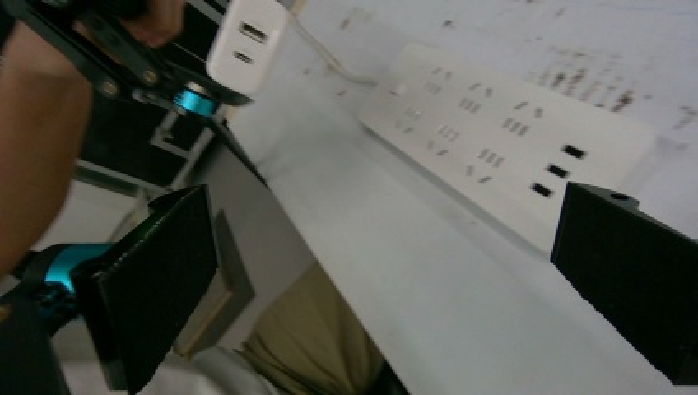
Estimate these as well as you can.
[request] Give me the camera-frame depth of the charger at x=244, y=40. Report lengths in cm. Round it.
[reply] Depth: 17 cm.
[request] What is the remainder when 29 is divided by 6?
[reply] The remainder is 5, because 6 times 4 is 24.
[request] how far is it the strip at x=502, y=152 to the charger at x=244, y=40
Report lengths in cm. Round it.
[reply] Roughly 17 cm.
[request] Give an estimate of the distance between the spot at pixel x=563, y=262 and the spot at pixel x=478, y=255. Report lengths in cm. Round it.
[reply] approx 17 cm
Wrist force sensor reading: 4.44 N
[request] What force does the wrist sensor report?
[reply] 4.44 N
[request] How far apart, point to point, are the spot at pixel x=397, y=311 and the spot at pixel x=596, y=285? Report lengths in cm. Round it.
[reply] My estimate is 21 cm.
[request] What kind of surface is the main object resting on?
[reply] A white tabletop with brownish marks
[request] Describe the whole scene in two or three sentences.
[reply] A white power strip with several sockets and three dark USB ports lies on a pale, marked surface. A second black gripper with a blue part holds a small white block with two ports, and a person's arm is visible beside it. Black gripper jaws frame the lower left and right of the view.
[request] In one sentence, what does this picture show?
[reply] It shows a tabletop with a multi-socket extension block, seen between black gripper jaws, while another gripper holds a small white plug-like item nearby.
